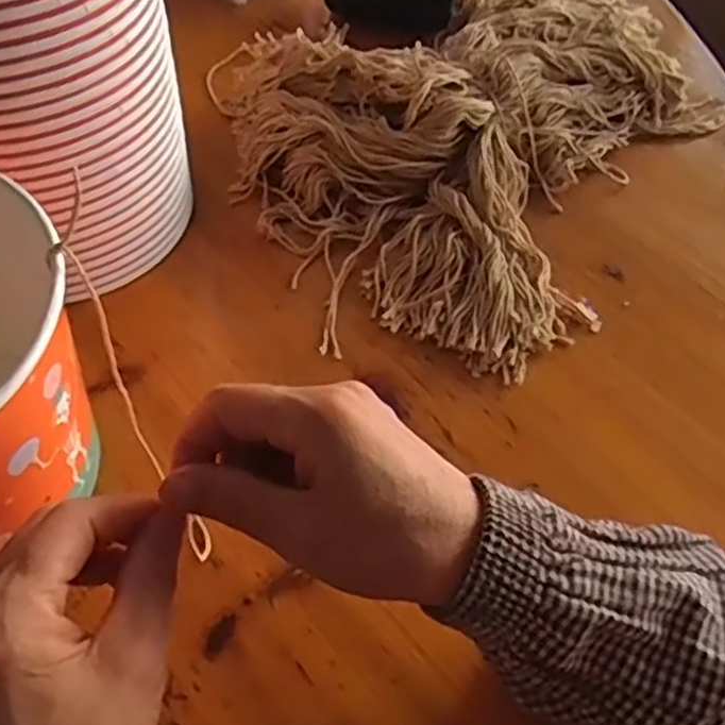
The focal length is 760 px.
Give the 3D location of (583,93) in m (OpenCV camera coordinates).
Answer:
(0.157, -0.192, 0.530)

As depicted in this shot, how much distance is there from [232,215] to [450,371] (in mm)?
180

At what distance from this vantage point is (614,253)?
0.494 m

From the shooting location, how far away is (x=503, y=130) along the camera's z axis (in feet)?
1.650

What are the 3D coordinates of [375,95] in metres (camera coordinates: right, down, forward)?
(0.009, -0.176, 0.493)

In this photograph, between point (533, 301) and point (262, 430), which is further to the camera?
point (533, 301)

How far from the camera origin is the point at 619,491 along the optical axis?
1.292ft

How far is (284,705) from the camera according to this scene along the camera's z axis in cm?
33.2

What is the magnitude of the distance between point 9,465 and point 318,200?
0.265 metres

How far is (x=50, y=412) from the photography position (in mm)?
300

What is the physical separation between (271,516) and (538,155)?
13.93 inches

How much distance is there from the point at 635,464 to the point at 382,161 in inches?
9.45

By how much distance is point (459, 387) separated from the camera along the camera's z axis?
0.428 m

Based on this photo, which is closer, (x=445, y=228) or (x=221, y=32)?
(x=445, y=228)

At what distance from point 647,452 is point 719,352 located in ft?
0.305

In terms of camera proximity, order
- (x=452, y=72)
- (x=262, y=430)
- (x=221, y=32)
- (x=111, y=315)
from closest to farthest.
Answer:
(x=262, y=430)
(x=111, y=315)
(x=452, y=72)
(x=221, y=32)

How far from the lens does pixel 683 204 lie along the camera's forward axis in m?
0.526

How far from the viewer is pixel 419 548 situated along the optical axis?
0.834 feet

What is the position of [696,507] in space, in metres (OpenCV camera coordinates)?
(0.175, 0.076, 0.393)

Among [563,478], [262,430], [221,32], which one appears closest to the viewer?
[262,430]

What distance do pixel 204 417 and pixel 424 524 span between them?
0.281 ft

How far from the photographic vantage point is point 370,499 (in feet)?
0.831

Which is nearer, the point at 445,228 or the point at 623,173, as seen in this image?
the point at 445,228
